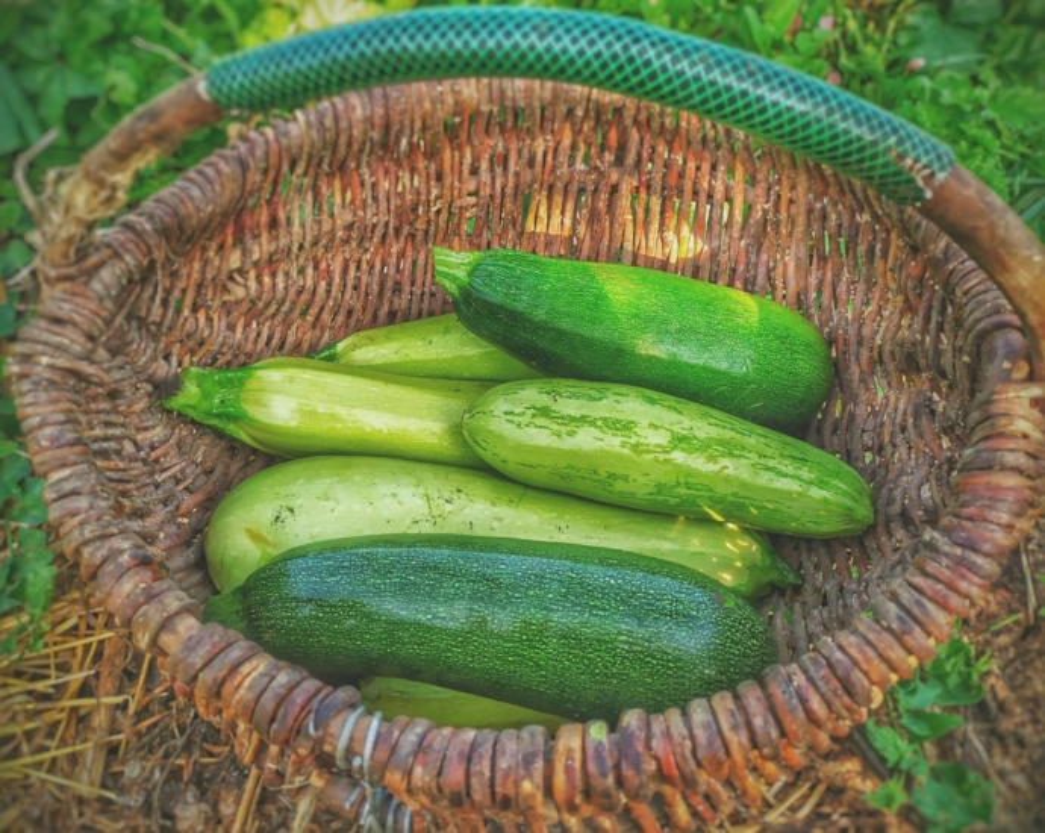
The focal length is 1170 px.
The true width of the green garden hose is 1 in.
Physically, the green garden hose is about 13 in in length.
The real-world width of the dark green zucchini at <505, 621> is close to 3 in.
